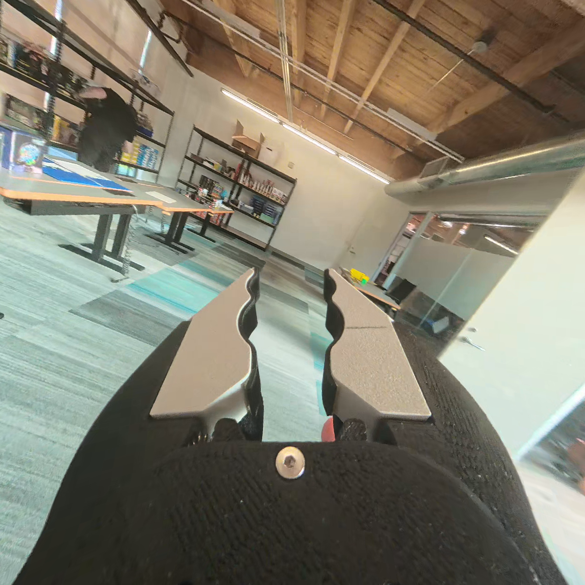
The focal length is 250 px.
The spot at 27,341 — depth? -> 1.29 metres
The spot at 430,298 — depth? -> 4.06 metres
The spot at 474,312 — depth? -> 1.95 metres
The spot at 212,266 — depth? -> 3.49 metres
The spot at 556,184 — depth? -> 2.75 metres
The spot at 37,253 — depth? -> 1.98 metres
